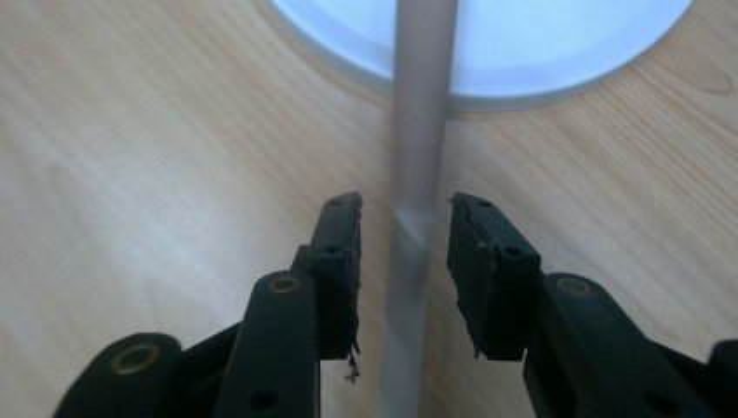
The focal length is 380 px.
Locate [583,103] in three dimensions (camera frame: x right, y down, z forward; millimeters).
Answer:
(88, -43, 154)

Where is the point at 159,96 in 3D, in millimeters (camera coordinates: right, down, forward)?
(-83, -44, 149)

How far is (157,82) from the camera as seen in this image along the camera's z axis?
0.493 feet

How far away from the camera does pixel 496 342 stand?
7.7 cm

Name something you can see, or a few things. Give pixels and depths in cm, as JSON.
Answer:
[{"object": "stick", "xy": [411, 262], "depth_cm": 12.8}]

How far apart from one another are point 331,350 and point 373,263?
62 millimetres

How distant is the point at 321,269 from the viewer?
0.242ft

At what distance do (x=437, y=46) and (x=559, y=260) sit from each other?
3.63 inches

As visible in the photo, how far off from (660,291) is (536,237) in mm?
51

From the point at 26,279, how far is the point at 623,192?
0.748 feet

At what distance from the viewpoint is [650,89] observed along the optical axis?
156 mm

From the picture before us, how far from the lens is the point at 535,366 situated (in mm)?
70

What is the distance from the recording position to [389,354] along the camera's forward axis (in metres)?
0.135

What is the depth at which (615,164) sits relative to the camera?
15.0 cm

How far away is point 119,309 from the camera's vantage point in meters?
0.136
